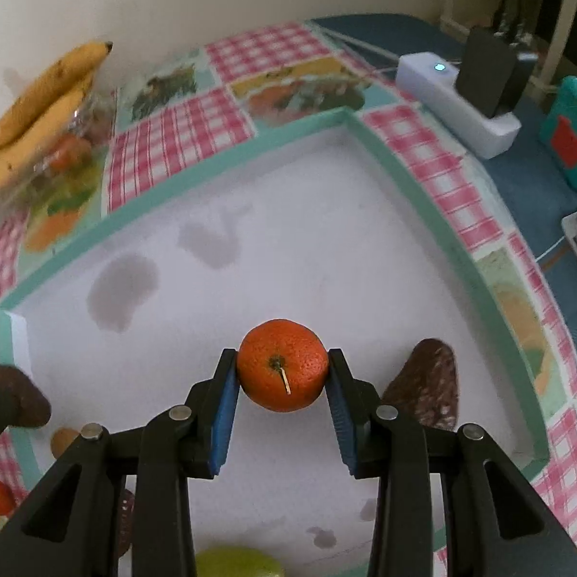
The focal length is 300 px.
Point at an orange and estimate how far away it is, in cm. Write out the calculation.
Pixel: (281, 358)
Opposite edges: (239, 350), (324, 382)
Size in pixels = √((324 - 239)² + (382 - 350)²) = 91 px
Actual size ≈ 3.4 cm
Distance = focal length · actual size / size in pixels = 300 · 3.4 / 91 = 11.2 cm
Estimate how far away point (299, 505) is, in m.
0.112
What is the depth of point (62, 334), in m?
0.159
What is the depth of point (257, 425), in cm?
12.8
